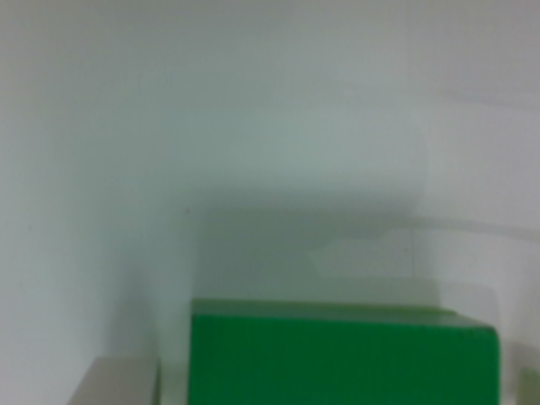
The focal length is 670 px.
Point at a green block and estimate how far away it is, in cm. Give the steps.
Pixel: (297, 382)
Opposite edges: (190, 382), (497, 382)
Apparent size = 497 - 190 = 307 px
Actual size ≈ 5.4 cm
Depth = focal length · actual size / apparent size = 670 · 5.4 / 307 = 11.8 cm
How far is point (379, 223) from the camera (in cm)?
15.0
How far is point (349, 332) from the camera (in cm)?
11.8
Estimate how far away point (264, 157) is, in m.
0.150
